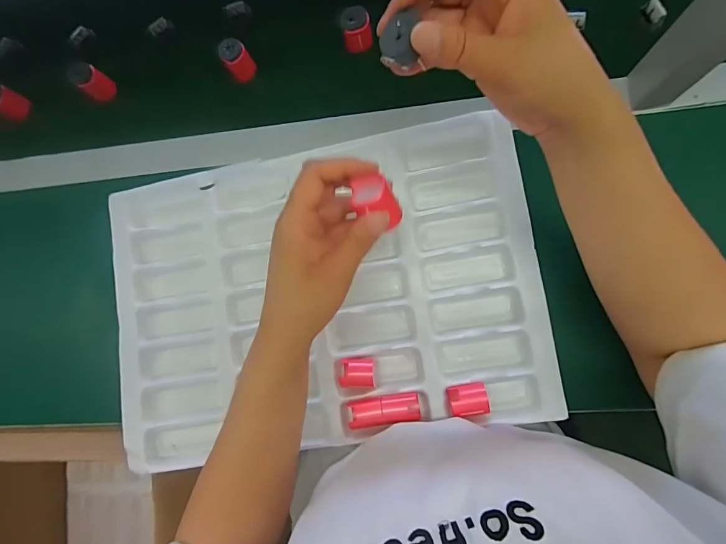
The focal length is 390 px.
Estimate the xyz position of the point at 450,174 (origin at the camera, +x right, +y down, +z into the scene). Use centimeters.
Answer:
(9.2, -10.3, 41.8)

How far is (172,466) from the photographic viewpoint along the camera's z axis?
413 millimetres

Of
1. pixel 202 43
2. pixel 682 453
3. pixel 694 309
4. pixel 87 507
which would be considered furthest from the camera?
pixel 87 507

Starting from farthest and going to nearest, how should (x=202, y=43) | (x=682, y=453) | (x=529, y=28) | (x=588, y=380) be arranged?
(x=202, y=43)
(x=588, y=380)
(x=682, y=453)
(x=529, y=28)

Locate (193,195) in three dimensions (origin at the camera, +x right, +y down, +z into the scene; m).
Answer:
(-0.195, -0.088, 0.454)

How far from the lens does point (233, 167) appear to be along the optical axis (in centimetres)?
45.8

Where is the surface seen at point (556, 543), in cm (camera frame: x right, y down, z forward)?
(10.2, 14.4, 20.8)

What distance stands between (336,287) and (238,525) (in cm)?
21.1

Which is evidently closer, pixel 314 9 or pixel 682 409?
pixel 682 409

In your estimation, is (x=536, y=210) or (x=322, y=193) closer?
(x=322, y=193)

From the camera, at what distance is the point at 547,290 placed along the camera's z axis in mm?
387

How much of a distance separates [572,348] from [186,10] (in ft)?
2.121

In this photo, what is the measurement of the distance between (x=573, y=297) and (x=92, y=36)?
66.1cm

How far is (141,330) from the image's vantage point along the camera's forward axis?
0.444 meters

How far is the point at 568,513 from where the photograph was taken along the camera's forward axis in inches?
8.58

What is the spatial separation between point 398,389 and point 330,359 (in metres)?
0.078

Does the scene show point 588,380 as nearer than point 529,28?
No

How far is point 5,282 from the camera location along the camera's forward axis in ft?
2.253

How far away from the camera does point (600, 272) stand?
336mm

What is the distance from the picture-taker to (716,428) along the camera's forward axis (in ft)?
0.832

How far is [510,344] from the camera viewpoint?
16.17 inches

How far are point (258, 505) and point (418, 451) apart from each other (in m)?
0.142

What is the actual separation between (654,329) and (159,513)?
50.8 centimetres
